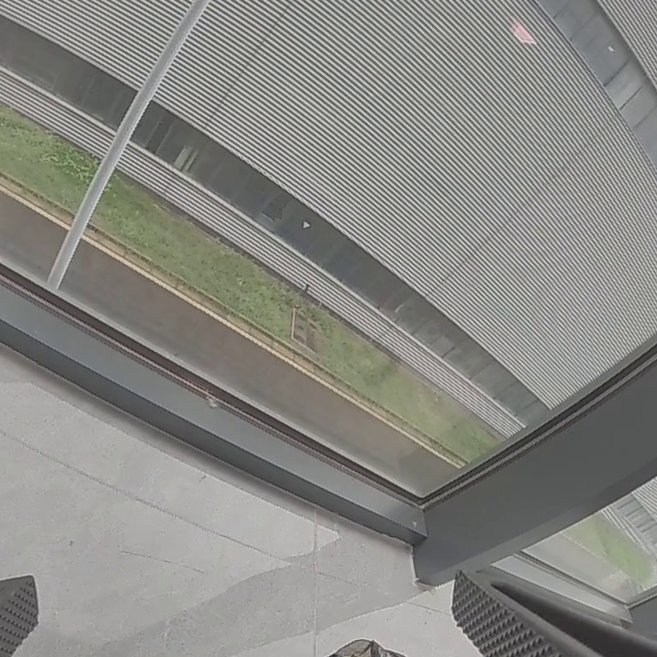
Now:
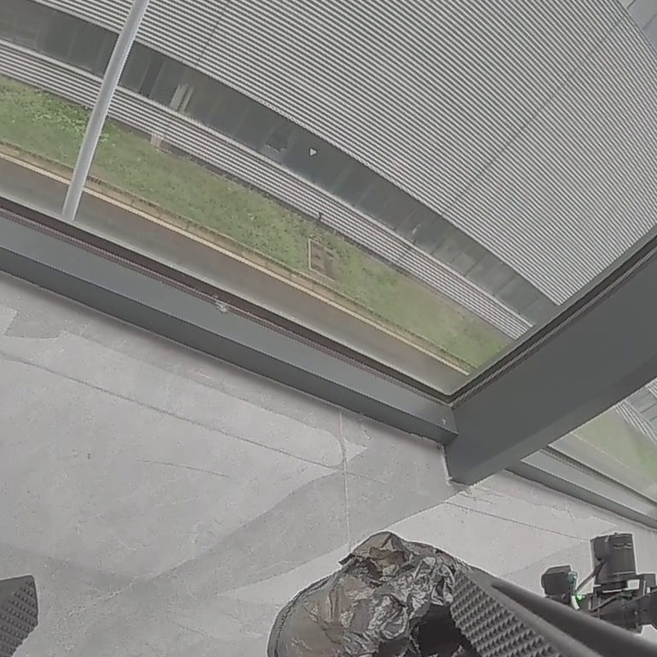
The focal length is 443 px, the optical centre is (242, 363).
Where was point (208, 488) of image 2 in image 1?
[183, 582]
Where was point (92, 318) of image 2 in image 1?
[85, 400]
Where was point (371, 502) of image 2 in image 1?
[338, 602]
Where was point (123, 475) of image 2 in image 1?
[102, 565]
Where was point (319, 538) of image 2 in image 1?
[286, 636]
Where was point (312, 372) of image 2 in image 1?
[292, 471]
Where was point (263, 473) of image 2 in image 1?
[238, 569]
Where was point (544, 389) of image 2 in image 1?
[515, 500]
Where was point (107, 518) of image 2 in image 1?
[84, 607]
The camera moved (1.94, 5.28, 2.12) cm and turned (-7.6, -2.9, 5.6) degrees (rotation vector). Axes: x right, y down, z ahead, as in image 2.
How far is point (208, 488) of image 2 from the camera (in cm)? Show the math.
Match in image 1: (183, 582)
Lens distortion: too large to triangulate
Depth by eye ≈ 51.8 cm
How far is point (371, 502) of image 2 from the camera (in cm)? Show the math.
Match in image 1: (338, 602)
Lens distortion: too large to triangulate
Depth by eye ≈ 62.7 cm
